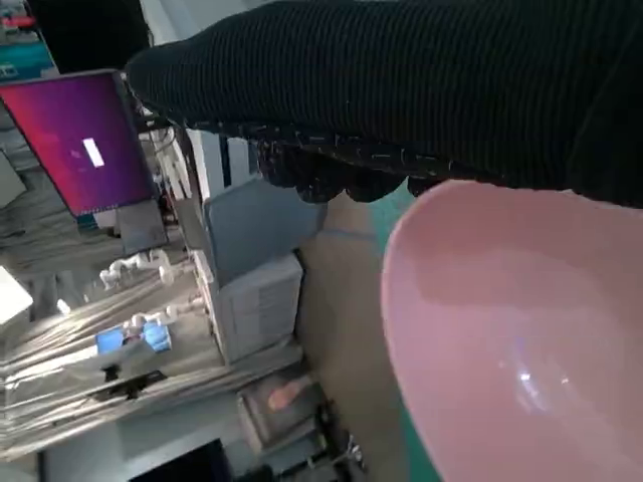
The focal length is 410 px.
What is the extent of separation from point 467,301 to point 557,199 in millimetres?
88

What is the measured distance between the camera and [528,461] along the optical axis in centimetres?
23.8

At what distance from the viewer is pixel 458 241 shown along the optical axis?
0.757ft

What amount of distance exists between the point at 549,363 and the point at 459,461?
0.270 ft

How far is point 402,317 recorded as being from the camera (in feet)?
0.836

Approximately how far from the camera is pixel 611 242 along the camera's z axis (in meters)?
0.185

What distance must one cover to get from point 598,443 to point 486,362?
0.223 ft

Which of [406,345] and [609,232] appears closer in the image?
[609,232]

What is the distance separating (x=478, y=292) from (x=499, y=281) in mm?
15

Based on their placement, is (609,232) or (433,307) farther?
(433,307)

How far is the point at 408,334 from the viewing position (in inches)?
10.17

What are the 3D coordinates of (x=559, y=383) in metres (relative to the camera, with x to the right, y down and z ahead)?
(0.143, 0.086, 0.241)

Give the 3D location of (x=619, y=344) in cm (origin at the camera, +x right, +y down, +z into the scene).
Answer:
(15.2, 5.4, 20.5)

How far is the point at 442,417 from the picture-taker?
0.850 feet

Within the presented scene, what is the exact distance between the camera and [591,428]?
22.1 centimetres

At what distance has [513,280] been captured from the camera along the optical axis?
0.780 ft

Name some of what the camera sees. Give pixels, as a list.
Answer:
- glove (402, 90)
